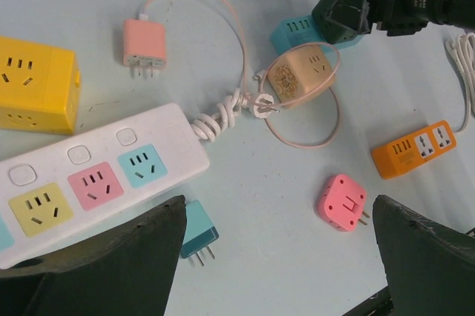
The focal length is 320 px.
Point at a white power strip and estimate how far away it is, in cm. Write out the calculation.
Position in the image: (41, 195)
Opposite edges: (62, 141), (91, 225)
Apparent span = sqrt((91 - 62)^2 + (225 - 141)^2) = 89 px
Real span: about 7.8 cm
Distance from the camera = focal length * real span / apparent span = 320 * 7.8 / 89 = 28.0 cm
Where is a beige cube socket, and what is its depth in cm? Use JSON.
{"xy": [300, 71], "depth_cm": 37.8}
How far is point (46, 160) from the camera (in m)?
0.263
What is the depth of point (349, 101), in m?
0.478
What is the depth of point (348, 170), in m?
0.442
